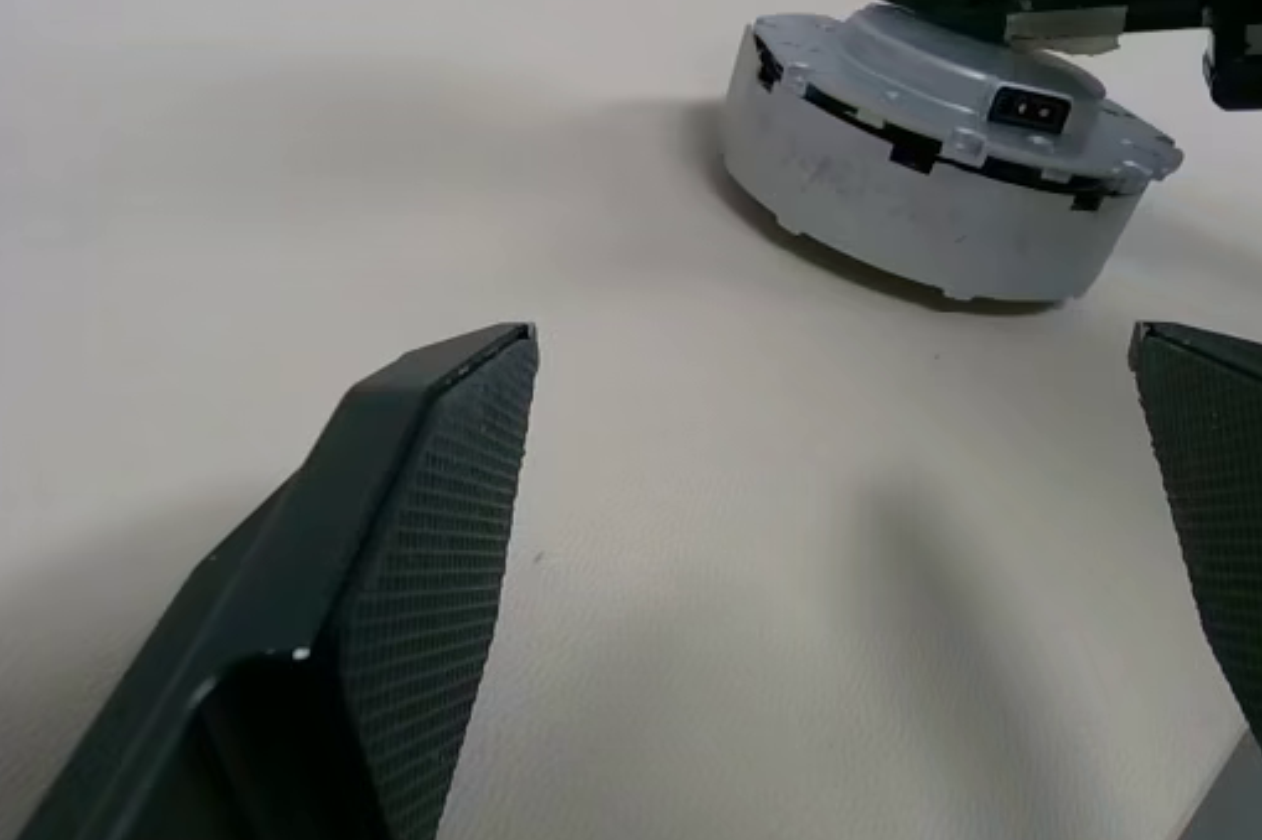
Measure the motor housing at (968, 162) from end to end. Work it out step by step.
True size ≈ 9.1 cm
Opposite edges: (735, 69), (1124, 225)
Size in pixels = √((1124 - 735)² + (225 - 69)²) = 419 px
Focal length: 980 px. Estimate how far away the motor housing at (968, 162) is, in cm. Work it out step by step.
Distance from the camera = focal length · true size / size in pixels = 980 · 9.1 / 419 = 21.3 cm
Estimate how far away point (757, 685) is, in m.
0.120
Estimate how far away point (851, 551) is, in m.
0.143
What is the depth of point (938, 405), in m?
0.183
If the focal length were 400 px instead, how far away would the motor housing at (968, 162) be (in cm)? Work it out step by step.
Distance from the camera = focal length · true size / size in pixels = 400 · 9.1 / 419 = 8.7 cm
